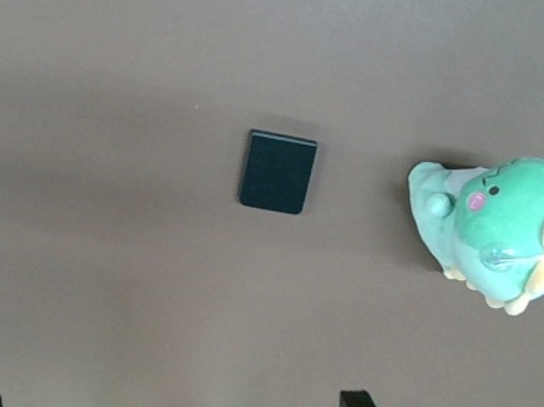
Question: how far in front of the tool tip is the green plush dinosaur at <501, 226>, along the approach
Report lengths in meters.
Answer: 0.298 meters

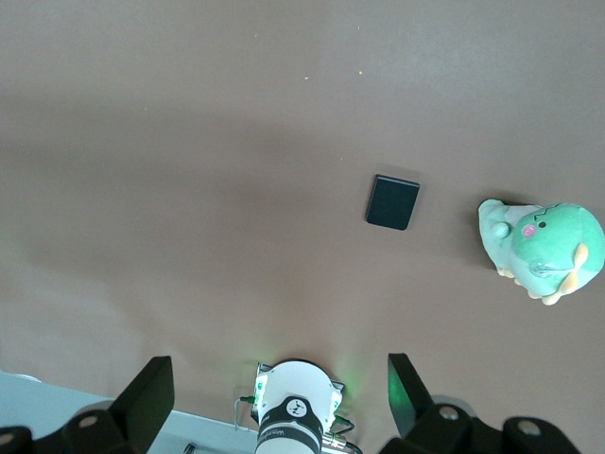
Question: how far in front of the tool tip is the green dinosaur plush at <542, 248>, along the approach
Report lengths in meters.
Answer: 0.289 meters

